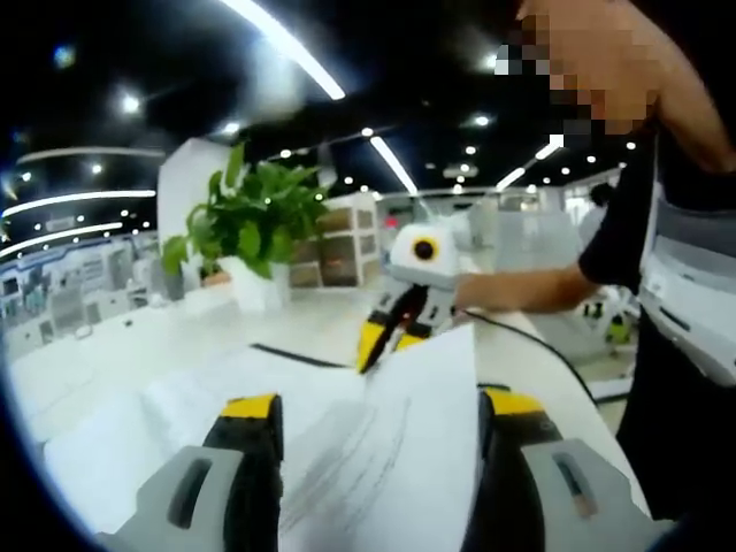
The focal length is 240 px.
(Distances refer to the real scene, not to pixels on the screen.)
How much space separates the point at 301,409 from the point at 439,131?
13.682ft

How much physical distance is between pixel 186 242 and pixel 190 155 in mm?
2942

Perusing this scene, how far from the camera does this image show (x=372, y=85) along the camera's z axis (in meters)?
2.233

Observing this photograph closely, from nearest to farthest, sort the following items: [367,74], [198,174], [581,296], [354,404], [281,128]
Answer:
[354,404], [581,296], [367,74], [198,174], [281,128]

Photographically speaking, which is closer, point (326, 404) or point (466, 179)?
point (326, 404)

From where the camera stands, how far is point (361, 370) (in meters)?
0.222

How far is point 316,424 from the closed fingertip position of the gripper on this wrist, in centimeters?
7.5

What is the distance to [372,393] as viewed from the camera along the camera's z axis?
0.191 metres

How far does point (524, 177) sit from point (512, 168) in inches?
12.95

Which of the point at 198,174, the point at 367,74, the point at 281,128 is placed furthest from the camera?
the point at 281,128

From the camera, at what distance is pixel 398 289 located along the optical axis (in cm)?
25.5

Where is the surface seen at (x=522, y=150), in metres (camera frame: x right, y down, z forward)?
(2.613, -2.374, 3.386)

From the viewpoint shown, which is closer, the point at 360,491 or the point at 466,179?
the point at 360,491

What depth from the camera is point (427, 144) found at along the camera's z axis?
12.280 feet

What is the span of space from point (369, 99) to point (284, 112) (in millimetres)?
1126

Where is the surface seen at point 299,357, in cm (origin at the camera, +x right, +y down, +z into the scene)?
(-9.2, 8.9, 27.0)

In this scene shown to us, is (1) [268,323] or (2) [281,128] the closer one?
(1) [268,323]

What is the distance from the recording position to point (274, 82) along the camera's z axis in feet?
6.071

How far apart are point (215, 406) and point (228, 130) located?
11.801ft

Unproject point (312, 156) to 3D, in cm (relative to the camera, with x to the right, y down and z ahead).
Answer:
(-115.9, -220.4, 383.0)

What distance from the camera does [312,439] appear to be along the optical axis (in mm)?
138

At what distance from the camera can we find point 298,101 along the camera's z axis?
2337mm

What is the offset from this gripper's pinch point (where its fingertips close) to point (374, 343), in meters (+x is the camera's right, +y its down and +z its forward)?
(-0.001, 0.007, 0.101)

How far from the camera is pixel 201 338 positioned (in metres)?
0.331

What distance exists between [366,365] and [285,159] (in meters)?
4.455

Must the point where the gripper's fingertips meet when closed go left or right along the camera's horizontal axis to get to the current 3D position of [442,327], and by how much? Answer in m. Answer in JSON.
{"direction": "right", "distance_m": 0.067}

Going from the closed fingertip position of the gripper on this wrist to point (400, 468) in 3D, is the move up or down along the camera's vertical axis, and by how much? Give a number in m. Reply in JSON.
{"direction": "down", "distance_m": 0.056}
